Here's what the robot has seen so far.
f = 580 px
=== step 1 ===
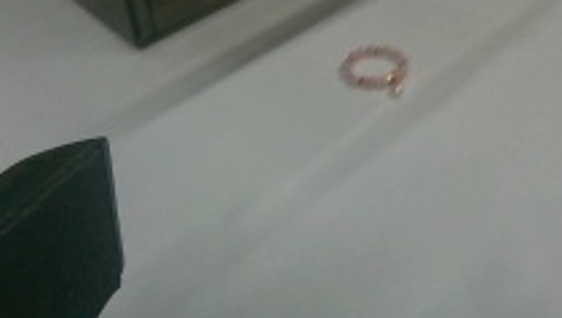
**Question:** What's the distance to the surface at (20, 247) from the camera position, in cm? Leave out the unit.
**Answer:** 7.0

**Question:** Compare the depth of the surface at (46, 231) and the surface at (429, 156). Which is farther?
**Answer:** surface at (429, 156)

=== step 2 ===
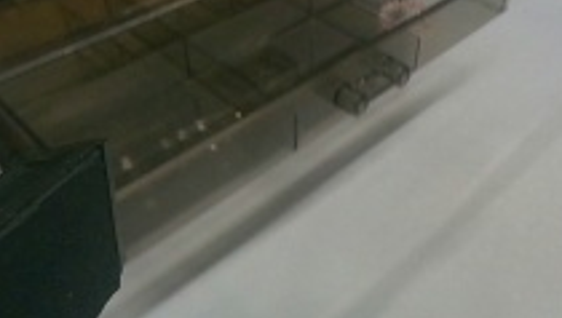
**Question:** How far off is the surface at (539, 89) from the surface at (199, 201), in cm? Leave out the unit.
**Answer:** 25.2

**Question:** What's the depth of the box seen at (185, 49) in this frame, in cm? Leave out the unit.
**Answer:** 24.8

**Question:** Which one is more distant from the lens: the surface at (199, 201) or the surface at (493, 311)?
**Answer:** surface at (493, 311)

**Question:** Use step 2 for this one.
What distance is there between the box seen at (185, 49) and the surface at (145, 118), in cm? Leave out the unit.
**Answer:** 3.3

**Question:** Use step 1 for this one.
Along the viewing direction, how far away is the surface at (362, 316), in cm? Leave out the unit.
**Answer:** 17.2

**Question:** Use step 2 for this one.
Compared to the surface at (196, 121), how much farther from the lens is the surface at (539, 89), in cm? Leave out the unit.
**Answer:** 8.2

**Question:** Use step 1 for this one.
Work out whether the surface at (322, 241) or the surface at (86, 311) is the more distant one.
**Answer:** surface at (322, 241)

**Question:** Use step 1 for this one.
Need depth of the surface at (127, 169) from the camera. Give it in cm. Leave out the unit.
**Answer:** 20.9

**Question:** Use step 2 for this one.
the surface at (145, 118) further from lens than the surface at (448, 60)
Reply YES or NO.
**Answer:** NO

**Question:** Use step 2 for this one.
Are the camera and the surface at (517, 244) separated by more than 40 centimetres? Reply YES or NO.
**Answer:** NO

